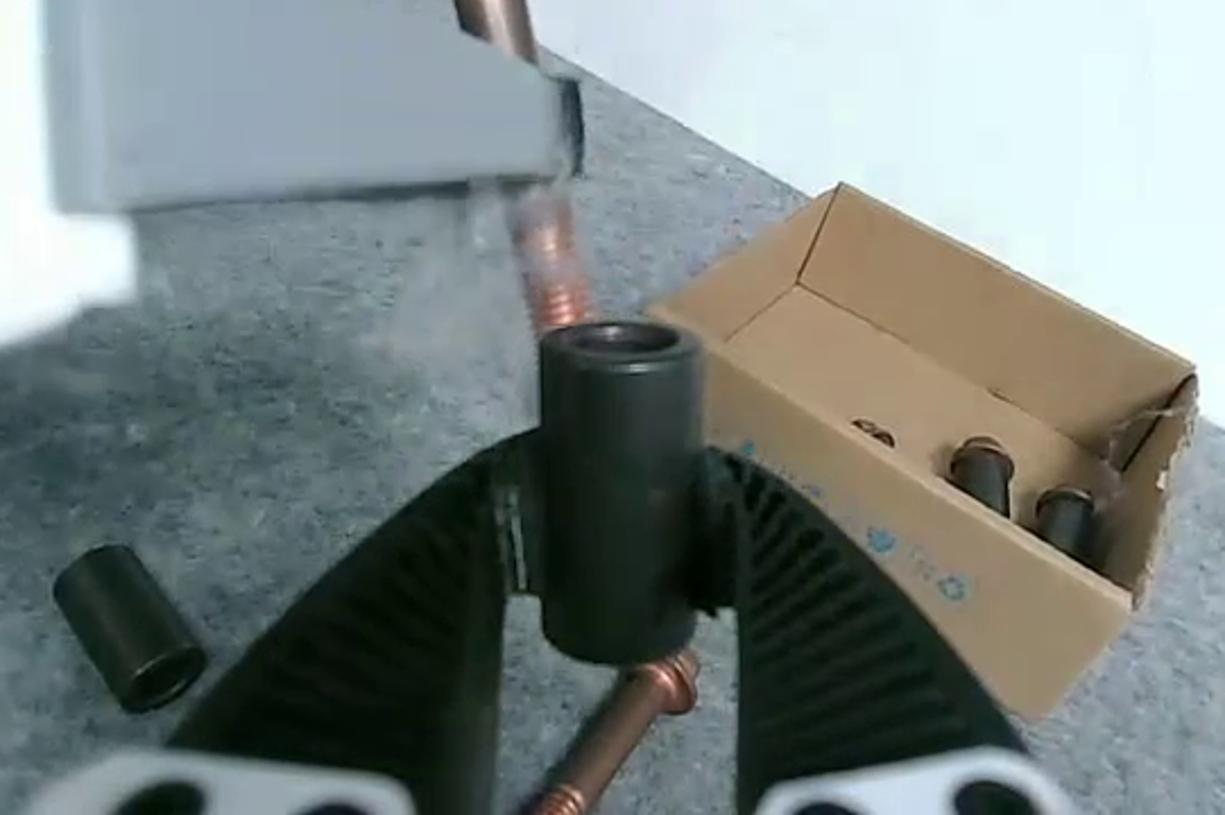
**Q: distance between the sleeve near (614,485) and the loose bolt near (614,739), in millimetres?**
Approximately 142 millimetres.

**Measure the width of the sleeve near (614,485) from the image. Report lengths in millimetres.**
It measures about 17 millimetres.

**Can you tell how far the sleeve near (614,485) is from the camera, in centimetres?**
I'd estimate 11.0 centimetres.

